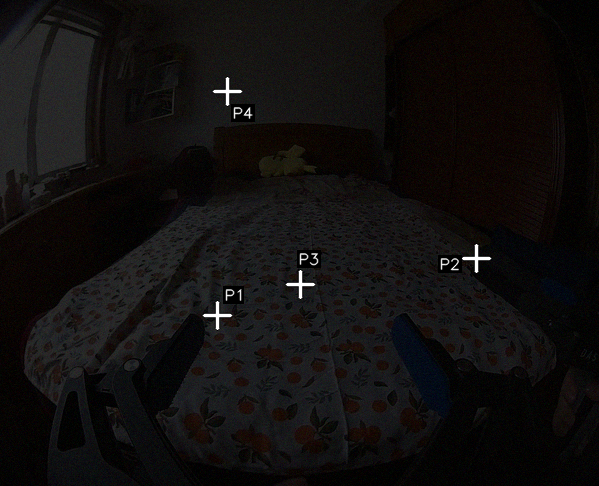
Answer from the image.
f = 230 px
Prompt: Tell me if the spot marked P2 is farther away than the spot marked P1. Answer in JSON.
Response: {"result": true}

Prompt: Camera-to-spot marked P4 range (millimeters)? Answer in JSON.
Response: {"result_mm": 1709}

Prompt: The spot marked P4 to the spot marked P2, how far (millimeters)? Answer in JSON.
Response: {"result_mm": 2272}

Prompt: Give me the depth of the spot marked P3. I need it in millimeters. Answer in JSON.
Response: {"result_mm": 553}

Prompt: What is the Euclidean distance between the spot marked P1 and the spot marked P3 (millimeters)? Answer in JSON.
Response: {"result_mm": 209}

